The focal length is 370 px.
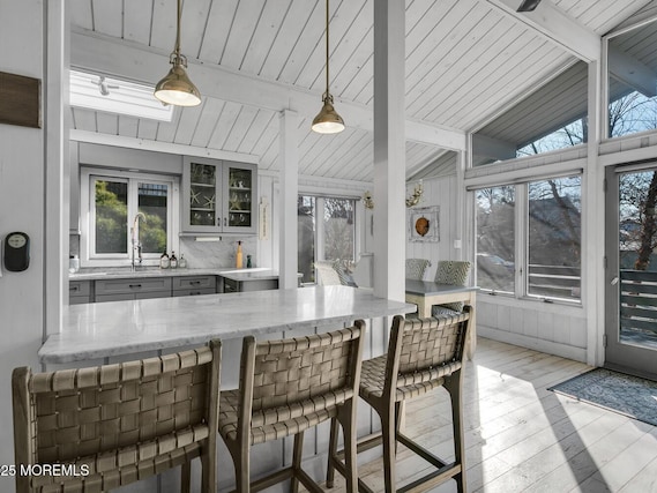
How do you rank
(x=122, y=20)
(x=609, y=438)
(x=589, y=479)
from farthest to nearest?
1. (x=122, y=20)
2. (x=609, y=438)
3. (x=589, y=479)

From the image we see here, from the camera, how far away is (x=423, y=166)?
579 cm

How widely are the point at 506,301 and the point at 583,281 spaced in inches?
37.3

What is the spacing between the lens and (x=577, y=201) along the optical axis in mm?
3891

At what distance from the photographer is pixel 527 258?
4.37m

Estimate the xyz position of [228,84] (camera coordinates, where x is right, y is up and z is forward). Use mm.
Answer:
(-911, 1475, 3371)

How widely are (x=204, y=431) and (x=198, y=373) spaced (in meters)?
0.17

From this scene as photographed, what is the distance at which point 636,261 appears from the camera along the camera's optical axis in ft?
11.2

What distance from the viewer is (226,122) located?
4.23 metres

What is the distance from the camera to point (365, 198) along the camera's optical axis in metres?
4.65

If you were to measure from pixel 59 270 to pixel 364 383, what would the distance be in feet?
4.04

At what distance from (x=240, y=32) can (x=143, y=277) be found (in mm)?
2669

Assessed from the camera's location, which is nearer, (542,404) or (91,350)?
(91,350)

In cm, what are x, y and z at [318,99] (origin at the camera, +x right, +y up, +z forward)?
(-10, 153, 383)

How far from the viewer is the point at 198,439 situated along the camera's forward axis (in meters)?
1.04

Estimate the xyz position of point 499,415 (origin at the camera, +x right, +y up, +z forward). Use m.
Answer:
(1.27, -1.25, 2.65)

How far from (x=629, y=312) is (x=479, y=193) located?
2213 mm

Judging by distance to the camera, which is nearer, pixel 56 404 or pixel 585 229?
pixel 56 404

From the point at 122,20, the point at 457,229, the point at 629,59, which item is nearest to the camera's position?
the point at 122,20

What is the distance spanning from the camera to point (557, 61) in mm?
3991

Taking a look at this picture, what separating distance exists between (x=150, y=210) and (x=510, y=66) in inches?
182

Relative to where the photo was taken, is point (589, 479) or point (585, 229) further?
point (585, 229)

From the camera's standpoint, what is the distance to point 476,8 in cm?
318
